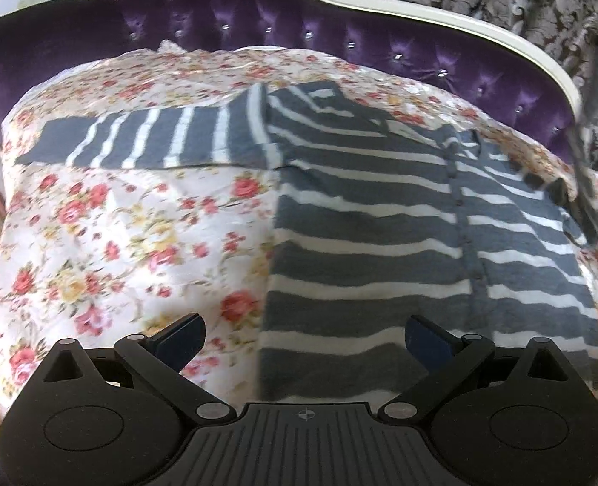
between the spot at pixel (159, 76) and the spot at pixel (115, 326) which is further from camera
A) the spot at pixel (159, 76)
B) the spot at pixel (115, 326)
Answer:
A
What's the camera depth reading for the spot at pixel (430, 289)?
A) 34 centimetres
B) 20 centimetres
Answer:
B
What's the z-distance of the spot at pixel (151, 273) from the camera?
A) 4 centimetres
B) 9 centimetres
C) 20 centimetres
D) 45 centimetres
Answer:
C
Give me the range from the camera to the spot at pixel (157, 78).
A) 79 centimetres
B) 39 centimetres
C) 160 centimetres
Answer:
B
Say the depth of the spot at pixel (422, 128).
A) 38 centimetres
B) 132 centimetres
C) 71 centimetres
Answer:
A
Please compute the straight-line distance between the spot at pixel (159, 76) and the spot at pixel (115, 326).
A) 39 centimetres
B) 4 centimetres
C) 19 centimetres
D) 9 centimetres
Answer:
A
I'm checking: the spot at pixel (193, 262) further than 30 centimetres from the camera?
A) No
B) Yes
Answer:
A
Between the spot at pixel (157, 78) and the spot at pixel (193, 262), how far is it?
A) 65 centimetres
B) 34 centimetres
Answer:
B
